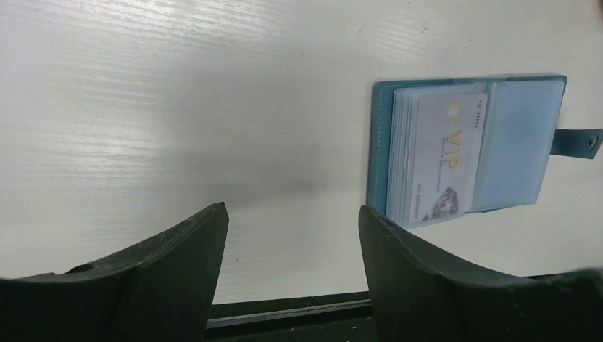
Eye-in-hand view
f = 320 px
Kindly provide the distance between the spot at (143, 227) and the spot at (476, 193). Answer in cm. 22.8 cm or so.
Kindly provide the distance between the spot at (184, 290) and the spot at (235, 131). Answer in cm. 10.3 cm or so.
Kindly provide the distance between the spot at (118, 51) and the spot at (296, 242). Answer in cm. 15.1 cm or so.
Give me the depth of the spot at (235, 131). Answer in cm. About 18.0 cm from the camera.
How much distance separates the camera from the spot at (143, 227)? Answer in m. It's about 0.183 m away.
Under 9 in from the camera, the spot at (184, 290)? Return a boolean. true
